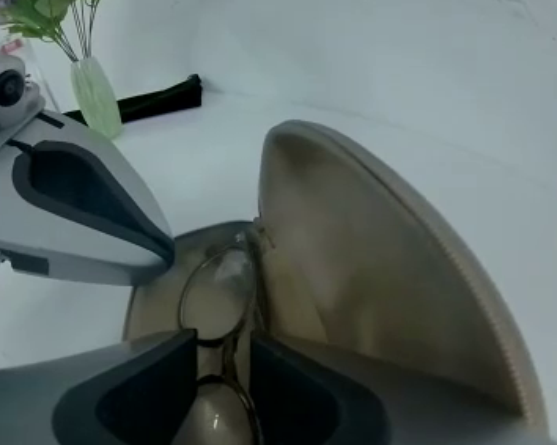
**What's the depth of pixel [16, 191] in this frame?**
approx. 6 centimetres

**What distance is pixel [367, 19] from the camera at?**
approx. 25 centimetres

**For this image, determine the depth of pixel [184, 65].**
approx. 41 centimetres

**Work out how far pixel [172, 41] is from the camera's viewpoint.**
approx. 38 centimetres

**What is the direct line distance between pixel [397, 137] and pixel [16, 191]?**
approx. 38 centimetres

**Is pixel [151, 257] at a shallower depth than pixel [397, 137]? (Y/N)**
Y

